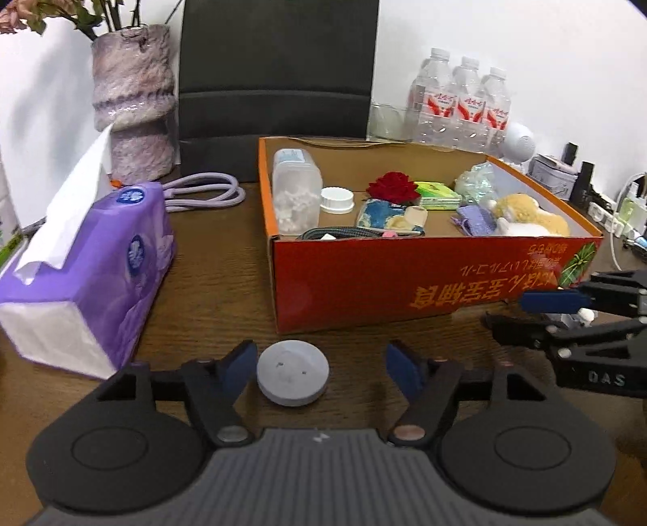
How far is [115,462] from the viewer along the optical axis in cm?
4.1

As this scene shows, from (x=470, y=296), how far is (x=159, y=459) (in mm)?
210

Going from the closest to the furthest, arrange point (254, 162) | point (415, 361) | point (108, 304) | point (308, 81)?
1. point (415, 361)
2. point (108, 304)
3. point (308, 81)
4. point (254, 162)

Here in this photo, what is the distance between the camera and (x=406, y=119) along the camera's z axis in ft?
1.48

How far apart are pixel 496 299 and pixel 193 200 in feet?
1.02

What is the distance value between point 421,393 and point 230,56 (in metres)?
0.39

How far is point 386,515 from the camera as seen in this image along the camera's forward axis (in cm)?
3.7

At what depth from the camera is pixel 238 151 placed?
0.36 m

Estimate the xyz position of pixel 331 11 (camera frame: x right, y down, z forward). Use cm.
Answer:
(1.1, -32.1, 27.2)

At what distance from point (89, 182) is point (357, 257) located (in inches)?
6.51

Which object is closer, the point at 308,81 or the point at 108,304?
the point at 108,304

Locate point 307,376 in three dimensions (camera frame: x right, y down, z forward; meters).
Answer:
(-0.008, 0.056, 0.155)

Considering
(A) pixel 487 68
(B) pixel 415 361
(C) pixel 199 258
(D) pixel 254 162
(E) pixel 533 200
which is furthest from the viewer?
(A) pixel 487 68

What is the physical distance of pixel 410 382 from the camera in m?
0.10

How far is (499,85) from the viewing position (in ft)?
1.32

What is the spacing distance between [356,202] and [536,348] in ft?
0.82

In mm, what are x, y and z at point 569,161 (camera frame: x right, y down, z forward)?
(600, -268, 515)

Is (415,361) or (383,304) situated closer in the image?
(415,361)

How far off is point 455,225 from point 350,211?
0.404 ft

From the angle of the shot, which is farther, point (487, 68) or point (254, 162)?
point (487, 68)

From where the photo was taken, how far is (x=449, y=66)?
0.41 meters

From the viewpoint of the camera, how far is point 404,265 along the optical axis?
16.5 cm

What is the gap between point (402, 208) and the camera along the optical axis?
0.29 metres
